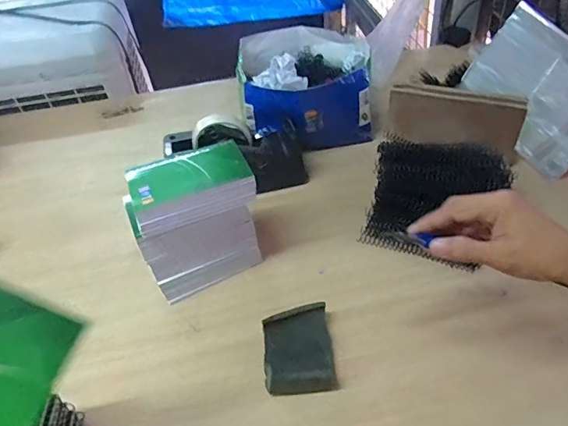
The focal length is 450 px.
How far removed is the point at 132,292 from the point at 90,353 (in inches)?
3.62

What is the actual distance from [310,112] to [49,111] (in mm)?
573

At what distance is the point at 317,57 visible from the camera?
830 mm

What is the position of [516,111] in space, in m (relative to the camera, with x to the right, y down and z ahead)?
(0.354, -0.155, 0.663)

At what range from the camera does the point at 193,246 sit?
543 millimetres

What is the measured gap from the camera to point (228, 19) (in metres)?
2.12

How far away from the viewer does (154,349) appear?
0.53m

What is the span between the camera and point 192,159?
1.740 ft

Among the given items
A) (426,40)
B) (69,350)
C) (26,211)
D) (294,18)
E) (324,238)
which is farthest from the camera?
(294,18)

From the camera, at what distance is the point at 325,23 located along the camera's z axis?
2.22 meters

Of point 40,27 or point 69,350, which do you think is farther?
point 40,27

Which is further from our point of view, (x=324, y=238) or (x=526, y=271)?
(x=324, y=238)

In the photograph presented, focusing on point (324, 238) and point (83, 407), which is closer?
point (83, 407)

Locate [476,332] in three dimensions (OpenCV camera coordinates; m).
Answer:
(0.226, 0.141, 0.514)

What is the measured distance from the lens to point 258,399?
18.39 inches

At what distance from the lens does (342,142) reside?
76.9 cm

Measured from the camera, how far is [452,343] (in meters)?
0.50

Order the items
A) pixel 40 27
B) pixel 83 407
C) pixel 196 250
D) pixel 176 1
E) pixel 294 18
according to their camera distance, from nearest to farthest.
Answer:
pixel 83 407, pixel 196 250, pixel 40 27, pixel 176 1, pixel 294 18

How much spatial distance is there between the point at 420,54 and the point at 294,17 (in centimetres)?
129.7

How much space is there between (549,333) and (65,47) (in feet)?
3.25

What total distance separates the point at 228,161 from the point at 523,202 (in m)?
0.31

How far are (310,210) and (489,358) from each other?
31.6 cm

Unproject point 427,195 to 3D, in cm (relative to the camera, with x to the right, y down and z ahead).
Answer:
(19.2, -2.3, 58.4)
